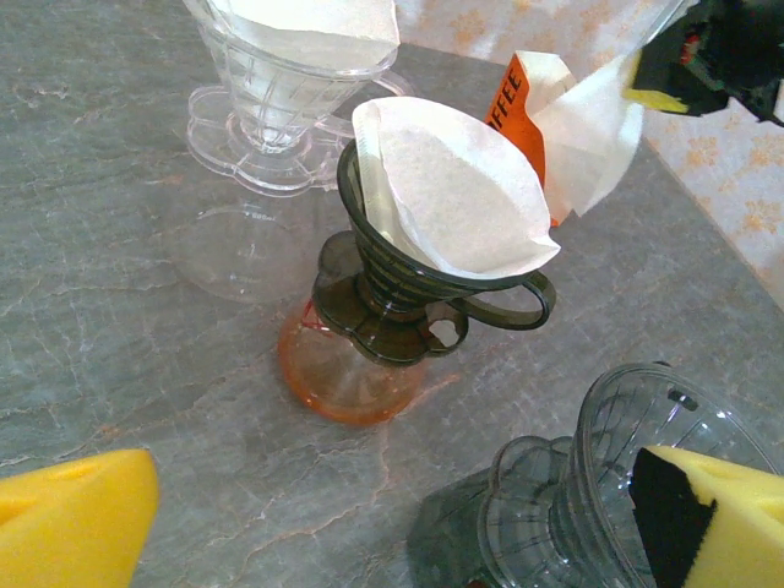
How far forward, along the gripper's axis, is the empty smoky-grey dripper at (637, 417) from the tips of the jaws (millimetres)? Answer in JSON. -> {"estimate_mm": 91}
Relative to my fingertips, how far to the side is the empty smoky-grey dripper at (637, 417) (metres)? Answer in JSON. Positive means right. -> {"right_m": 0.103}
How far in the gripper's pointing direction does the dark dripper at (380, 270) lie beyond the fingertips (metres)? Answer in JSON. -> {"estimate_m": 0.133}
